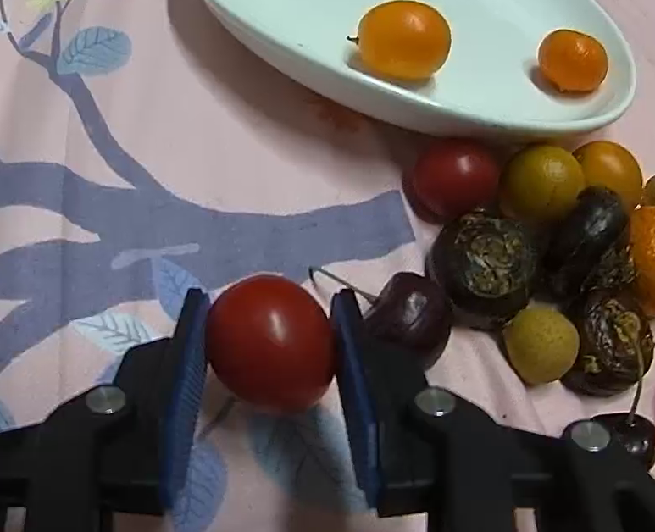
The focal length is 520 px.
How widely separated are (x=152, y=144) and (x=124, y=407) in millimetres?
124

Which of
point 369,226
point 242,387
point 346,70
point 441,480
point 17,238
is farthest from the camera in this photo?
point 369,226

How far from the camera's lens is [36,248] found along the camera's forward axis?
0.140 m

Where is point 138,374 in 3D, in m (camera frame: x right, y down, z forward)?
(-0.034, 0.021, 0.091)

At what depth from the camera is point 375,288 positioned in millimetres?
172

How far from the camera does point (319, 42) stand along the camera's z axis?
22.8 centimetres

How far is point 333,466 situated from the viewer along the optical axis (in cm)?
13.9

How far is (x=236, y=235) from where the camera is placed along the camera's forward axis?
170 mm

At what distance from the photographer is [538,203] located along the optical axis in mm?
181

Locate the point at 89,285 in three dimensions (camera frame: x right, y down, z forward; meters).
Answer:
(-0.069, 0.008, 0.143)

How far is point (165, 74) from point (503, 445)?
189mm

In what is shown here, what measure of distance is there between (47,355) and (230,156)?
3.87 inches

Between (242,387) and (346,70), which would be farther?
(346,70)

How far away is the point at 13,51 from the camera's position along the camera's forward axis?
190 mm

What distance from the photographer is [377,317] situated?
0.145 m

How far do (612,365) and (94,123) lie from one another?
0.671 feet

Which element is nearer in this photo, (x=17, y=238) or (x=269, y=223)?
(x=17, y=238)

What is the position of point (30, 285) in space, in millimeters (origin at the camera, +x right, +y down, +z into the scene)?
(-85, 9, 134)

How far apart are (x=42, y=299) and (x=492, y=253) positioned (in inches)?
5.43

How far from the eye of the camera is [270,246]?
0.171m

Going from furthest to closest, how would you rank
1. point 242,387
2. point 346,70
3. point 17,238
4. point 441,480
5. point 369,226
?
1. point 369,226
2. point 346,70
3. point 17,238
4. point 242,387
5. point 441,480

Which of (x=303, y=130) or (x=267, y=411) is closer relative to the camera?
(x=267, y=411)

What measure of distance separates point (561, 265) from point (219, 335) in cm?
11.7
